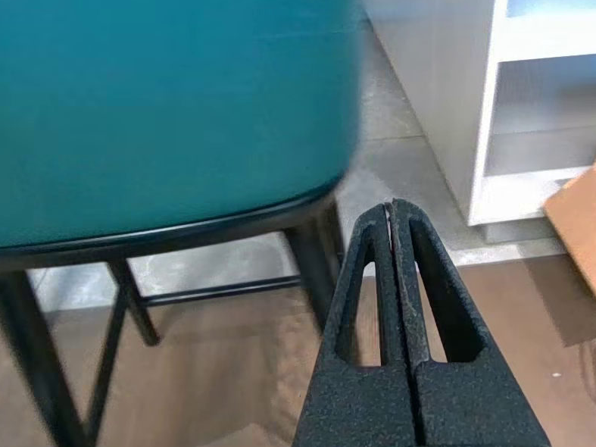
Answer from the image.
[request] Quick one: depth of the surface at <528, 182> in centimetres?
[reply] 105.4
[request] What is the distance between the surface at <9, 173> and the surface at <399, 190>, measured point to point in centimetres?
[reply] 108.2
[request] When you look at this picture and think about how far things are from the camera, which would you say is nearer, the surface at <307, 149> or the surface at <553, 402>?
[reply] surface at <307, 149>
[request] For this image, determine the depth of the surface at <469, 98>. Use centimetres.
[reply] 91.5
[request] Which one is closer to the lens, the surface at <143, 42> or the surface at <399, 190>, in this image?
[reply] surface at <143, 42>
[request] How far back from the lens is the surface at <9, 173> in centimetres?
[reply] 30.6
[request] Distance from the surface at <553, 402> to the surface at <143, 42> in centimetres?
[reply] 83.2
